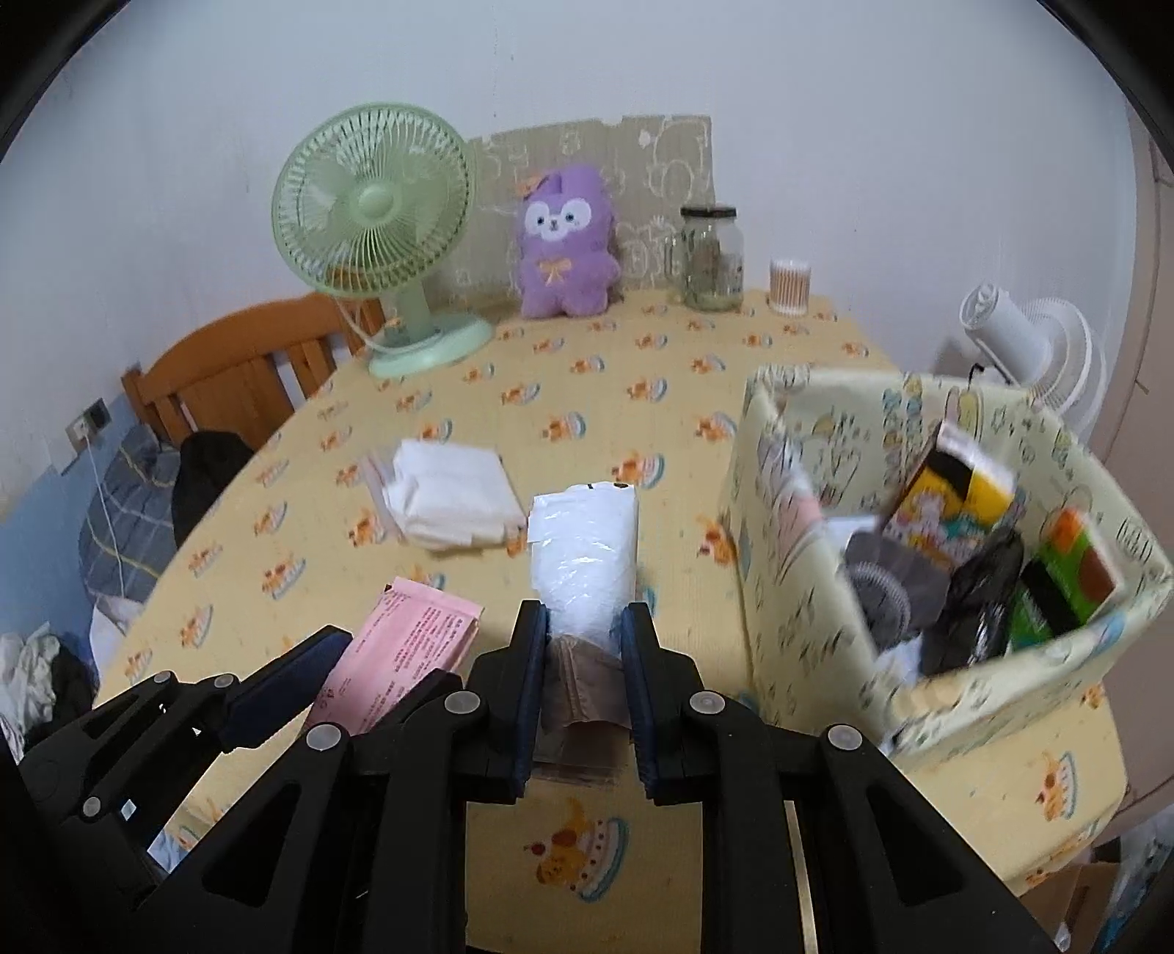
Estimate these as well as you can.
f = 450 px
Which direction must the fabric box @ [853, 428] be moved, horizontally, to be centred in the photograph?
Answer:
Left
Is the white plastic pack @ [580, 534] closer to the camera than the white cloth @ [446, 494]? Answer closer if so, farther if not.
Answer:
Closer
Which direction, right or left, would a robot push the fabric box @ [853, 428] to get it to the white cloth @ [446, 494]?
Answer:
Left
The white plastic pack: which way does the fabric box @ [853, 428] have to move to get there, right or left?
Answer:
Left
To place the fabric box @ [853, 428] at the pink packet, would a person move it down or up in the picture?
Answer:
Down
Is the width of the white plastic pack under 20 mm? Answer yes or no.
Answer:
No
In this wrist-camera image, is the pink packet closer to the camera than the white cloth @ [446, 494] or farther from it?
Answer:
Closer
